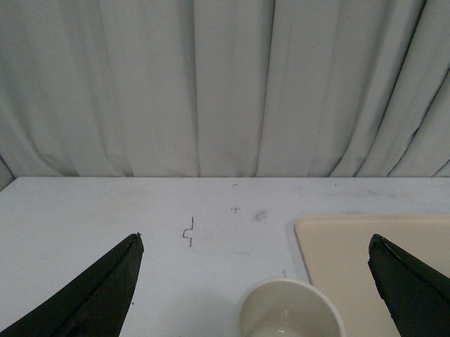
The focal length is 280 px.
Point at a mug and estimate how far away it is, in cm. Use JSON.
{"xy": [290, 309], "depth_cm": 30.4}
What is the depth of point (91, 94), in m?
0.491
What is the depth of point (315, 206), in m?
0.528
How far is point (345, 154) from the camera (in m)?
0.559
